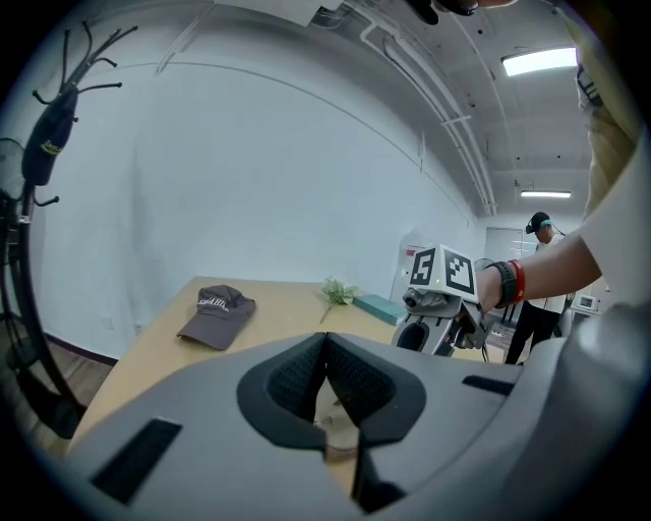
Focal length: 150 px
Along the viewing direction, how far away is pixel (449,324)?
=> about 15.4 centimetres
How much farther into the scene does pixel (326,128) lie than pixel (431,295)?
=> about 83.5 centimetres
What's the straight distance from pixel (449,324) over to pixel (431,295)?
=> about 4.5 centimetres
Depth of pixel (248,312) from the viewer?
=> about 44.0 centimetres
Which object lies further away from the lens, pixel (209,168) or pixel (408,209)?
=> pixel (408,209)
Depth estimate for pixel (304,183), please.
=> about 101.0 centimetres
